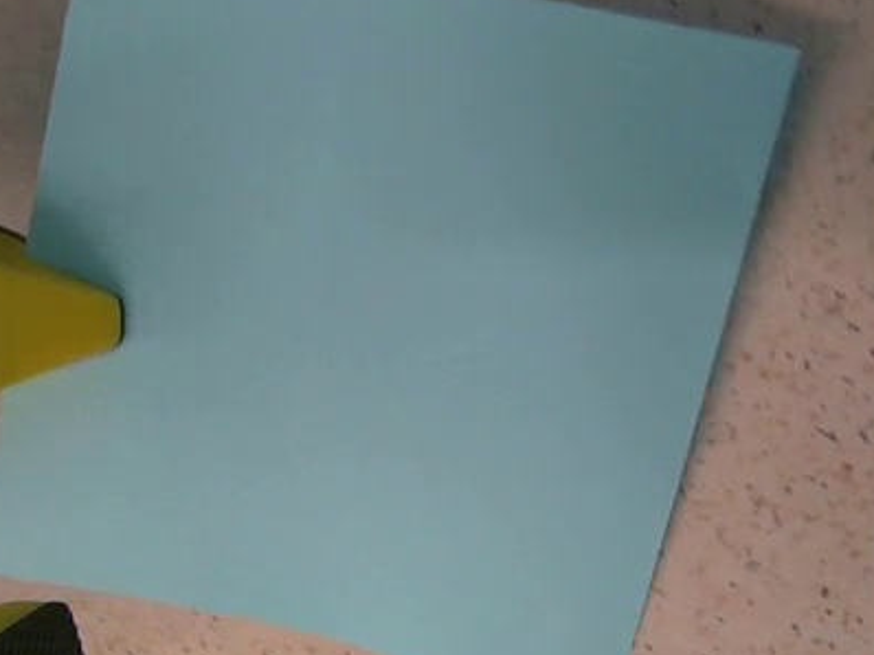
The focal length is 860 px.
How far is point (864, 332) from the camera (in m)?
0.21
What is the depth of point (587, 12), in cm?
22.1
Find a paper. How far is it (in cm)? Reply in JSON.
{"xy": [416, 227], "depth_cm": 23.2}
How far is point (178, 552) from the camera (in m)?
0.25
